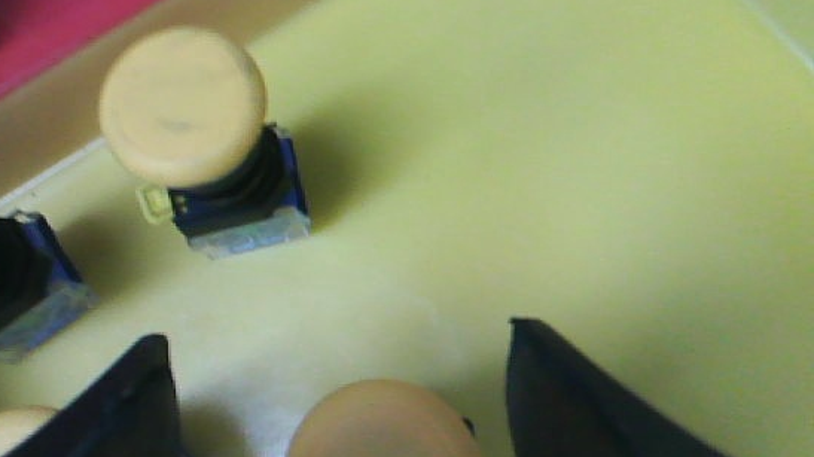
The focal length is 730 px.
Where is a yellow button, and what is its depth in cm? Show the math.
Location: (183, 93)
Edges: (100, 107), (265, 107)
Apparent size = 265 - 100 = 165 px
Real size: about 3.8 cm
Depth = focal length * real size / apparent size = 730 * 3.8 / 165 = 16.8 cm
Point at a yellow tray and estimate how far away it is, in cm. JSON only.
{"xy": [532, 52], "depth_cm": 24.4}
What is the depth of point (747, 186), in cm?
21.9
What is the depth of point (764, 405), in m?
0.199
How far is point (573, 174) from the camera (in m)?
0.228
